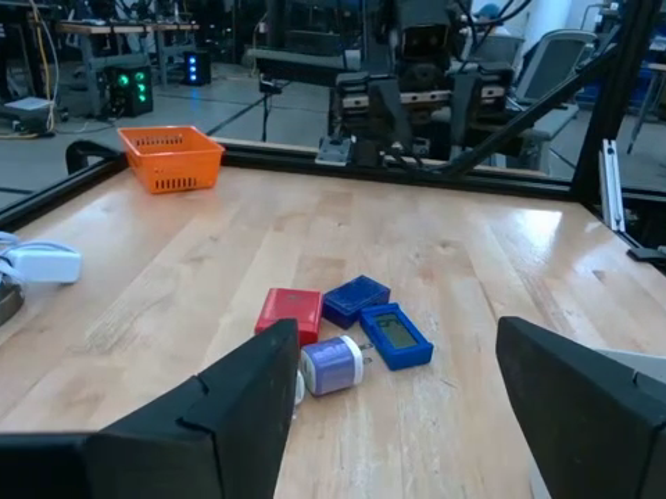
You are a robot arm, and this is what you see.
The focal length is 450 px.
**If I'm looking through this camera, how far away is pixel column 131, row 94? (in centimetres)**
421.9 cm

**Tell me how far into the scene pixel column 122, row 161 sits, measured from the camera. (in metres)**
0.692 m

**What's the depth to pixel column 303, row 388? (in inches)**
11.9 in

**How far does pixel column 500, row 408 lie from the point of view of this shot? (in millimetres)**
306 mm

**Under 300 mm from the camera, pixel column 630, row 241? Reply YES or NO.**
NO

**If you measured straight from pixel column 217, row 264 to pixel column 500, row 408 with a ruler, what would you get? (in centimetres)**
29.5 cm

